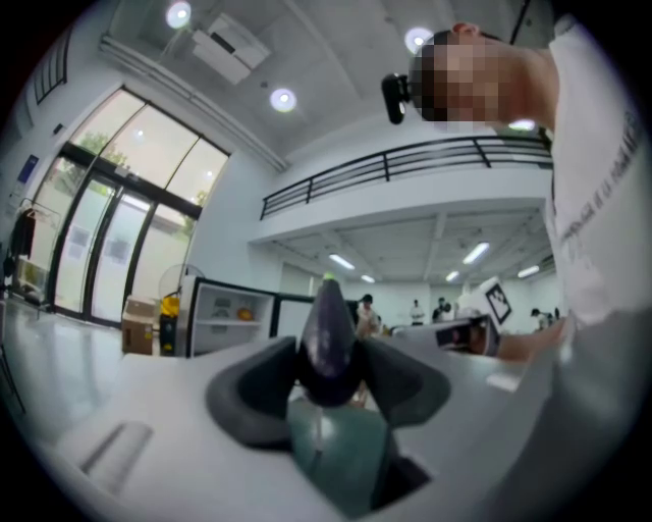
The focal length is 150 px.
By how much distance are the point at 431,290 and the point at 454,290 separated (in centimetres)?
98.7

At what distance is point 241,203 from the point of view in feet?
10.847

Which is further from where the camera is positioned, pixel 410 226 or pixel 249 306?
pixel 410 226

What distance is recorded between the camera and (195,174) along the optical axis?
8.305 ft

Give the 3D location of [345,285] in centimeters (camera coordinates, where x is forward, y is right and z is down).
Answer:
(665.6, 82.1, 111.0)

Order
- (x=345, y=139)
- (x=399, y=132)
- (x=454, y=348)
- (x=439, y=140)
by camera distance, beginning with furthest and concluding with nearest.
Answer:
1. (x=345, y=139)
2. (x=399, y=132)
3. (x=439, y=140)
4. (x=454, y=348)

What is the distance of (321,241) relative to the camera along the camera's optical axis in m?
3.610

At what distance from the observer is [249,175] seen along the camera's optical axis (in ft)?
11.329

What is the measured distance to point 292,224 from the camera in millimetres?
2688

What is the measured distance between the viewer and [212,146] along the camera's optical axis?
2782 mm

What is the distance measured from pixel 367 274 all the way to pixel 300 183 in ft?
12.111

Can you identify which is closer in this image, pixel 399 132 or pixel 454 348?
pixel 454 348

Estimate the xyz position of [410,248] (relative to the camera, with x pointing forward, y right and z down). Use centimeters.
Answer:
(336.5, 195.8, -29.7)

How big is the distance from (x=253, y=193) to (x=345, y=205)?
2.751 meters

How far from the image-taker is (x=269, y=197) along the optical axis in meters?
3.689

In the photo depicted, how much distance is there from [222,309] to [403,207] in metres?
1.994

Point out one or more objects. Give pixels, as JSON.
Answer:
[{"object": "eggplant", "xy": [330, 334]}]

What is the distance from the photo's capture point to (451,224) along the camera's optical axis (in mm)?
2202
